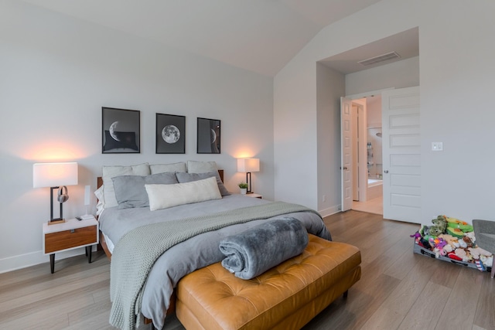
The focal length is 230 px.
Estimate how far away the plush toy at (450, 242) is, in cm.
257.0
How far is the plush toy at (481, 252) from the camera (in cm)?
236.8
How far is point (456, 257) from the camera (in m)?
2.500
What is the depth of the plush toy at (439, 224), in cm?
274.6
